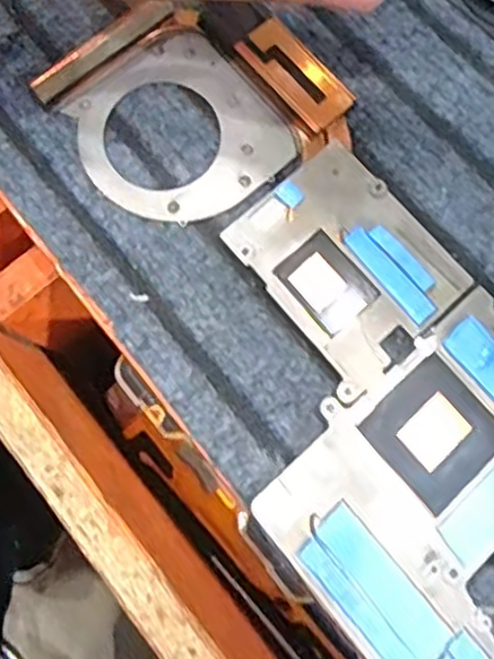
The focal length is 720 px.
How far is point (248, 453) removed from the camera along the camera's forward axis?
28.6 cm

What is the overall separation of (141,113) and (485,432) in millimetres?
186

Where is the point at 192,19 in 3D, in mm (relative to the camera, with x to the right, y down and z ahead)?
(-24, -137, 299)

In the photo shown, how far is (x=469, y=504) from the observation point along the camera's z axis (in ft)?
0.933

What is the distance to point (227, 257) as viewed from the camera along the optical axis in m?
0.294

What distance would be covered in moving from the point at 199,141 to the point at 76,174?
5.4cm

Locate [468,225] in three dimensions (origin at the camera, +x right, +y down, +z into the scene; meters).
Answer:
(0.092, -0.045, 0.303)

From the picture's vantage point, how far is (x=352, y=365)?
11.34 inches

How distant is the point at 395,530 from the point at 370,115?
16.3 cm

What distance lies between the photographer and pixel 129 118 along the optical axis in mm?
299

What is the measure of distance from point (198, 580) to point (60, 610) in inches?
26.89

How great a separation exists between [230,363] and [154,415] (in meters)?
0.102

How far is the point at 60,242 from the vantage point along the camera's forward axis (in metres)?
0.290

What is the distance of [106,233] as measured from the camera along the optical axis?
0.292 metres

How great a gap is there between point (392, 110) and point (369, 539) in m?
0.171

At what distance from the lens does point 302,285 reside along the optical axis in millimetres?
290

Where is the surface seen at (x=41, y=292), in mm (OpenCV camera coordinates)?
(-90, -17, 315)

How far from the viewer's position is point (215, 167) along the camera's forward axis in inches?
11.71
